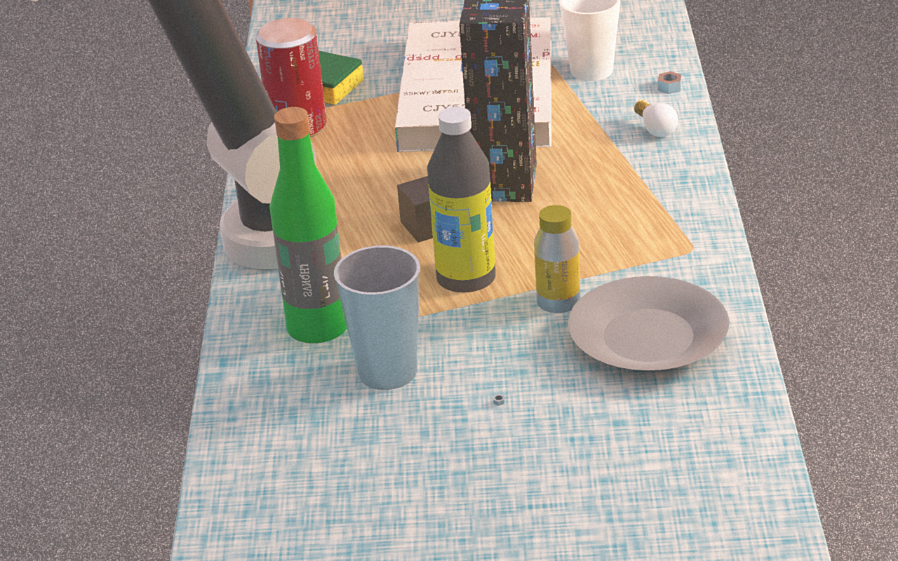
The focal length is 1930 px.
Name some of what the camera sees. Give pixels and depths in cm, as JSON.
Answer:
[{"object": "can", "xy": [292, 68], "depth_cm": 208.8}, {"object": "plate", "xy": [648, 322], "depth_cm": 181.2}]

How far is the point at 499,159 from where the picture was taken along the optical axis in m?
1.98

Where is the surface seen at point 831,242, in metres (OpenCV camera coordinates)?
(0.649, -0.064, 3.281)

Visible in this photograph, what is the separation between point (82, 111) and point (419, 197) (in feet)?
6.67

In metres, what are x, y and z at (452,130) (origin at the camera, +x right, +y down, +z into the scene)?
(0.003, -0.139, 1.793)

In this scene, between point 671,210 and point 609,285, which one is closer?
point 609,285

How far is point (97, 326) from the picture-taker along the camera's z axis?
10.560 feet

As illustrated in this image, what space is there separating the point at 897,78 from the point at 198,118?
1.36 m

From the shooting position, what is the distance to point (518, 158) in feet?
6.49

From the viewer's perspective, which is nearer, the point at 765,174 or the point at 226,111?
the point at 226,111

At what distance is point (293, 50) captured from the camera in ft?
6.81

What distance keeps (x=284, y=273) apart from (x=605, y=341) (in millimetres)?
305

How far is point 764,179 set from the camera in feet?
11.36

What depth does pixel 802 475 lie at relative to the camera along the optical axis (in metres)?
1.63

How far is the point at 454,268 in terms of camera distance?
6.120 feet

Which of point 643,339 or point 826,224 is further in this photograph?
point 826,224

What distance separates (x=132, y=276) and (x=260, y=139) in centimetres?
152.9

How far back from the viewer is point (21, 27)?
4.16 meters
